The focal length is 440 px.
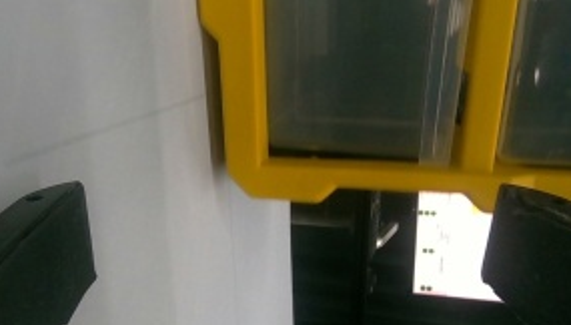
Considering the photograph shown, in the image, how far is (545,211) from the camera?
85 millimetres

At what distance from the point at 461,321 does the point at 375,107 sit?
3.939 ft

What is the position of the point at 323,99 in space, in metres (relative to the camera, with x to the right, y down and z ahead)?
(0.016, -0.027, 0.190)

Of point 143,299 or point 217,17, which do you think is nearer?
point 143,299

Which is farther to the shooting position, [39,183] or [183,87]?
[183,87]

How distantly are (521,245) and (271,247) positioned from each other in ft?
0.81

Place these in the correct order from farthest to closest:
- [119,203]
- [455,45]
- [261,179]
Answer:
[261,179] > [455,45] > [119,203]

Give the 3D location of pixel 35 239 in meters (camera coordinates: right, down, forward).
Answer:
(-0.040, 0.012, 0.065)

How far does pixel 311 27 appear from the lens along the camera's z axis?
0.604ft

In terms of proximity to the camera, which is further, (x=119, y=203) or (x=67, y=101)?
(x=119, y=203)

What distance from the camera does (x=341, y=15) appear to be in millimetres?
180

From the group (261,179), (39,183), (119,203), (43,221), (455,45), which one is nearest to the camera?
(43,221)

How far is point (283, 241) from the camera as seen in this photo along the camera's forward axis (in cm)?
36.1

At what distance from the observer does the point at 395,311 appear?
1.27 m

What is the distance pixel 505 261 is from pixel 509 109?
0.319 feet

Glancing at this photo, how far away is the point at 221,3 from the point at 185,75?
0.107ft

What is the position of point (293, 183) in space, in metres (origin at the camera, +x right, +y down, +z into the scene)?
(0.003, 0.009, 0.192)

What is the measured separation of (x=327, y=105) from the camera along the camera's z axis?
0.626ft

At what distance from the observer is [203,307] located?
200 millimetres

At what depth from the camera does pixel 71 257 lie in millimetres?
78

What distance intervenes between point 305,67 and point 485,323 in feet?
4.01

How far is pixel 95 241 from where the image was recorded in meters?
0.12

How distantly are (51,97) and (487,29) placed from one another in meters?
0.15
